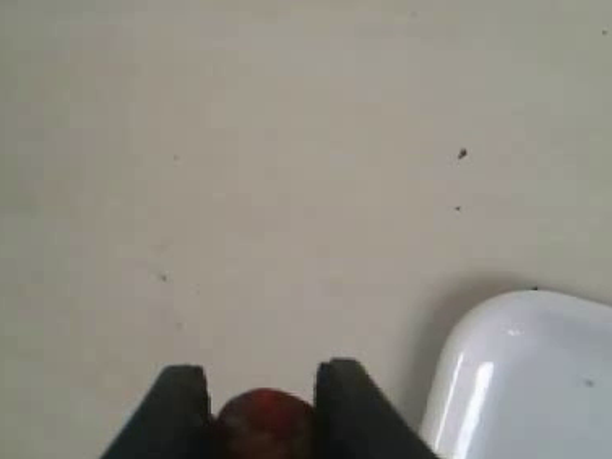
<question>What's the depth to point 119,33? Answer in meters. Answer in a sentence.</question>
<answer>Looking through the camera, point 119,33 is about 0.397 meters away.</answer>
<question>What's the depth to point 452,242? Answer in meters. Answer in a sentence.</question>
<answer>Looking through the camera, point 452,242 is about 0.287 meters away.</answer>
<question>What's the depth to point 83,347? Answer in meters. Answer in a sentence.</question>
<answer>Looking through the camera, point 83,347 is about 0.376 meters away.</answer>
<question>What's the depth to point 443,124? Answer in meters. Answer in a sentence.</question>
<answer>Looking through the camera, point 443,124 is about 0.296 meters away.</answer>
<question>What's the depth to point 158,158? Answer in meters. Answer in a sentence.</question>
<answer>Looking through the camera, point 158,158 is about 0.369 meters away.</answer>
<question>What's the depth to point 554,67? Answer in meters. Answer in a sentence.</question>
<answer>Looking through the camera, point 554,67 is about 0.278 meters away.</answer>
